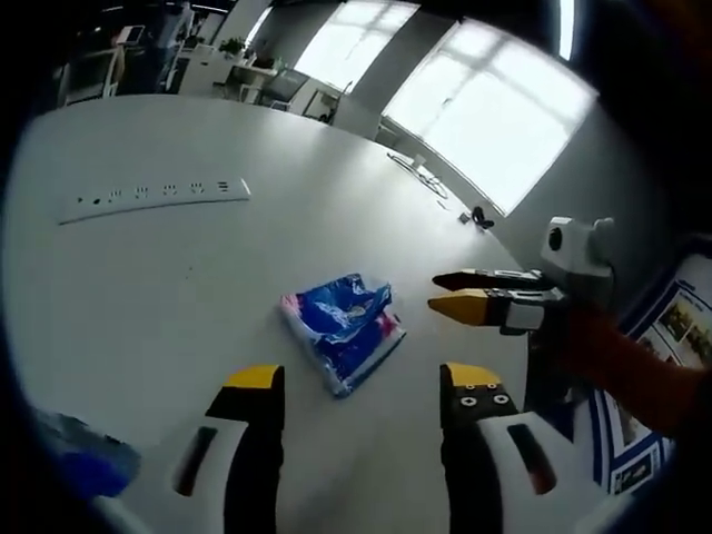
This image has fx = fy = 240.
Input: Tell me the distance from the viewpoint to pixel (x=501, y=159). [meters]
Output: 1.79
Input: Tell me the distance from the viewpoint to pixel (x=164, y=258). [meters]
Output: 0.17
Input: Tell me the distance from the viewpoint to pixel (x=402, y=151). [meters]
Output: 2.32
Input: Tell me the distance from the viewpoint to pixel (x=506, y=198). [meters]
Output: 1.85
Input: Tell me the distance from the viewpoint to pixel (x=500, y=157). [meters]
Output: 1.79
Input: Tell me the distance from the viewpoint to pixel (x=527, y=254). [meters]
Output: 1.77
